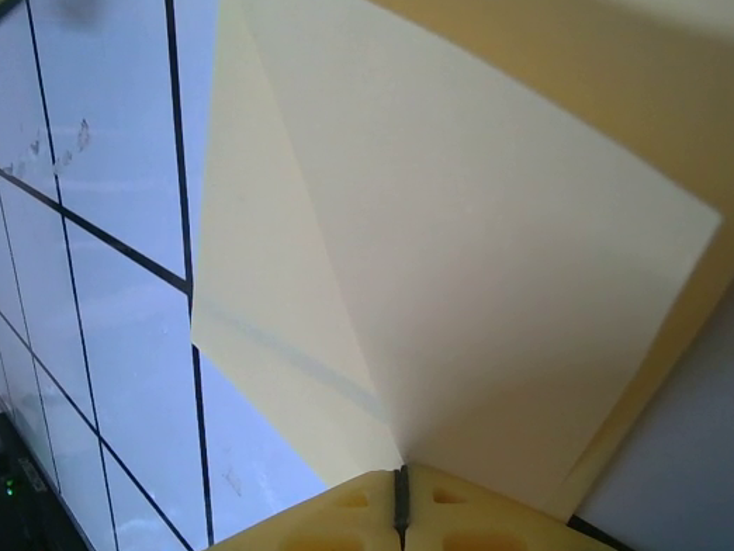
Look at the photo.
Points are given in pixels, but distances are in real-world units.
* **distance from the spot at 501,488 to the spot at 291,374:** 5cm
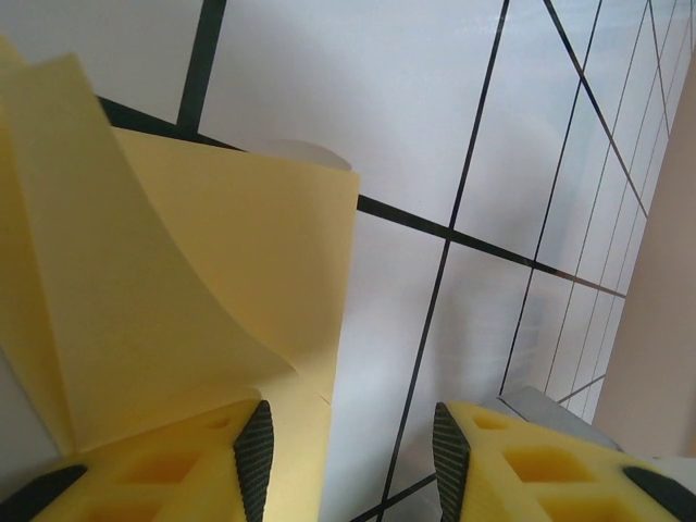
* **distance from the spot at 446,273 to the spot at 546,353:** 18cm
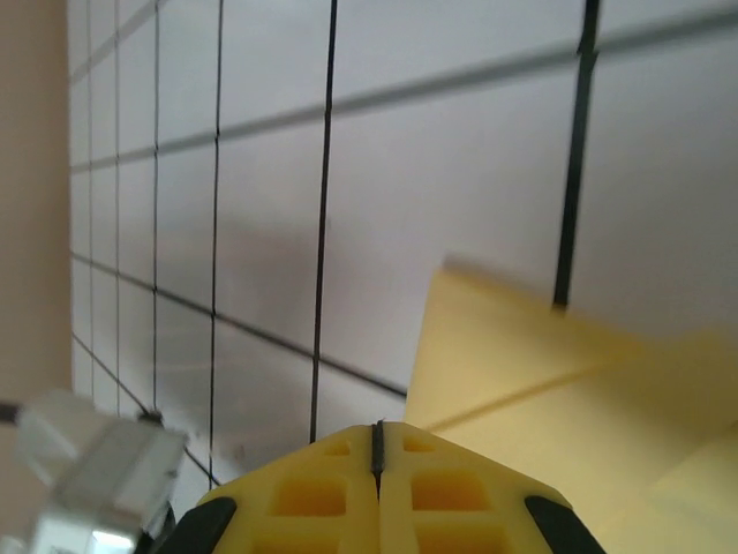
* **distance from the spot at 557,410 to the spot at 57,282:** 63cm
